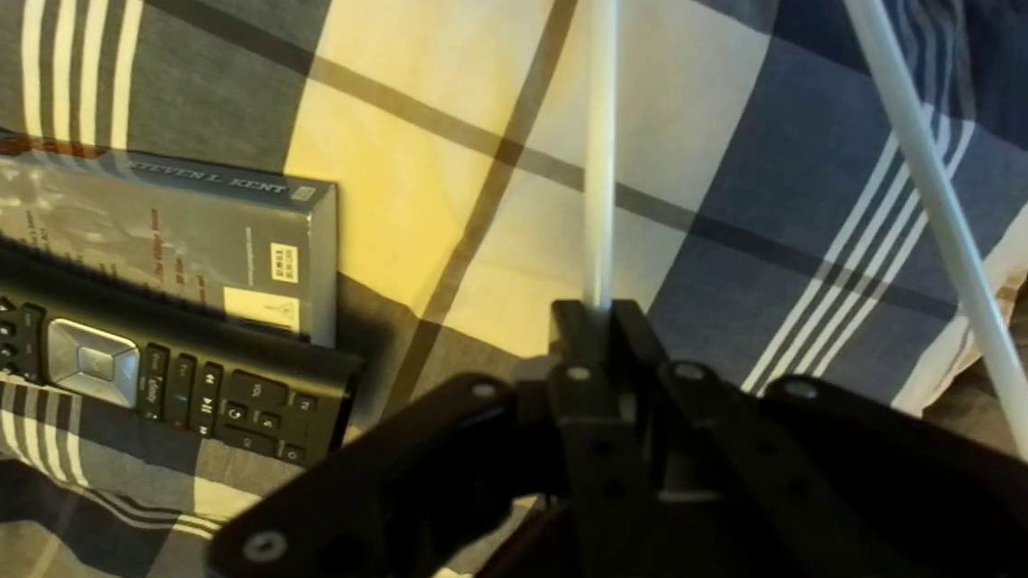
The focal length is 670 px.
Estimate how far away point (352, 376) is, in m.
0.246
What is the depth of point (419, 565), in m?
0.105
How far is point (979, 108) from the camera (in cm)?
28.0
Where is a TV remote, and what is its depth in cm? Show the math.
Pixel: (114, 342)
Edge pixels: (86, 395), (123, 287)
Apparent size = sqrt((123 - 86)**2 + (395 - 287)**2) = 114 px
Physical size ~ 4.4 cm
Depth = focal length * physical size / apparent size = 670 * 4.4 / 114 = 25.9 cm
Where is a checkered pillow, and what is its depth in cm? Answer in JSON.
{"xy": [436, 201], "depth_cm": 25.6}
